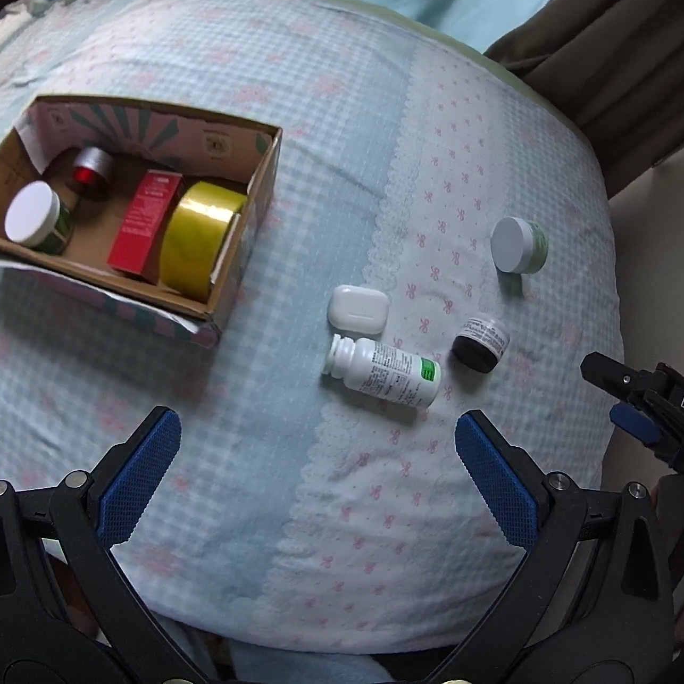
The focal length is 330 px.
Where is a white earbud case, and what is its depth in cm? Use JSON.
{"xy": [358, 309], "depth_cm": 29.6}
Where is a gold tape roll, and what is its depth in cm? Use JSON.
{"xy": [197, 238], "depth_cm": 20.8}
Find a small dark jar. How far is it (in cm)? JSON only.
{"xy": [480, 345], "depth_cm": 28.2}
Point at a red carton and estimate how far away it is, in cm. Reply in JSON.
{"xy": [147, 222], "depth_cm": 25.0}
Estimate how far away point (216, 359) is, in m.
0.278
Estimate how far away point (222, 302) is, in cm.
22.2
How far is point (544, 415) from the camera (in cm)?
32.6
